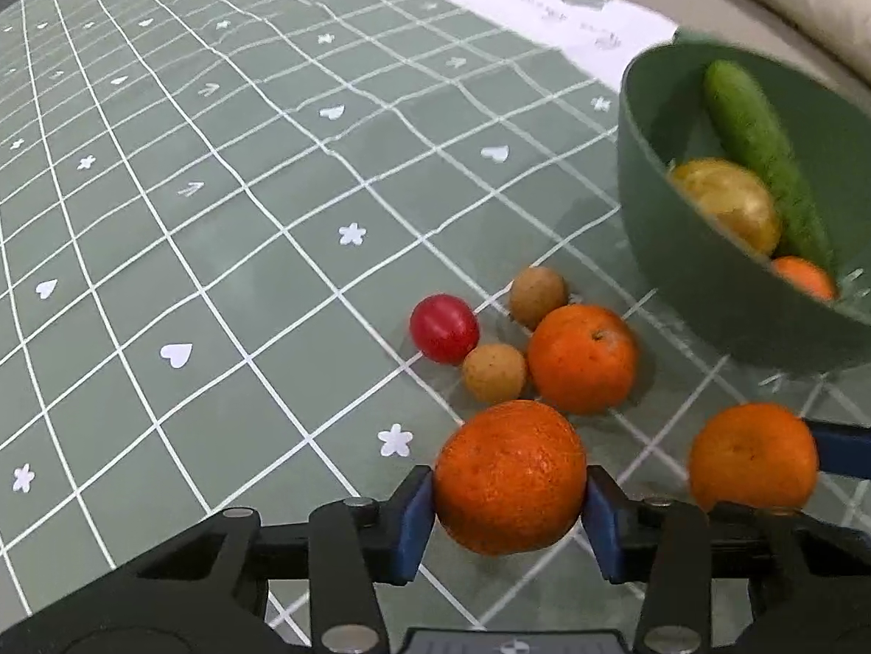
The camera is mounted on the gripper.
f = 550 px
If the orange at column 508, row 476 were perfectly sharp in this shot, would any blur on the red fruit at column 443, row 327 come from it being behind the focus or in front of the focus?
Answer:
Behind the focus.
When the cucumber at column 741, row 113 and the small brown fruit at column 537, row 290 are slid together sideways, which edge of the cucumber at column 741, row 113 makes contact, right or left?
Answer:
Left.
With left and right reversed by mistake, which of the orange at column 508, row 476 or the cucumber at column 741, row 113 would be picked as 'the one on the left'?
Answer:
The cucumber.
Suppose a haze effect is added that grows stronger toward the top of the picture; which of the cucumber at column 741, row 113 or the red fruit at column 443, row 327 looks hazier?
Answer:
The cucumber.
